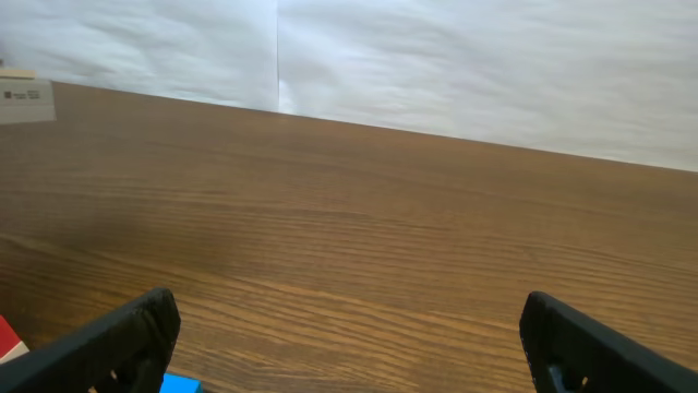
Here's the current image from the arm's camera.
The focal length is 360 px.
Q1. How far does the surface at <83, 254> lie from the point of view of this shot, in cm? Format: JSON
A1. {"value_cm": 32.9}

Q2. How far does the surface at <252, 128> lie from the point of view of this shot, in cm? Format: JSON
A2. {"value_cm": 58.7}

Q3. How far does the surface at <204, 334> lie from the point of view of this shot, in cm? Format: JSON
A3. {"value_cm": 26.9}

Q4. How far does the surface at <457, 44> lie from the point of view of this shot, in cm? Format: JSON
A4. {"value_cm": 54.3}

